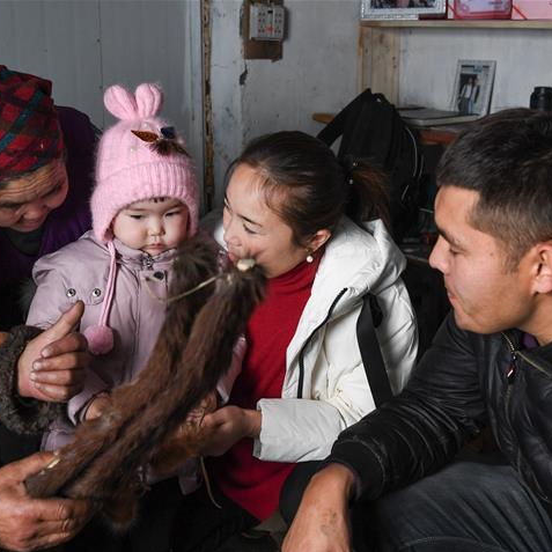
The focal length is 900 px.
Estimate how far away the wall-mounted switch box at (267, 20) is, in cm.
439.8
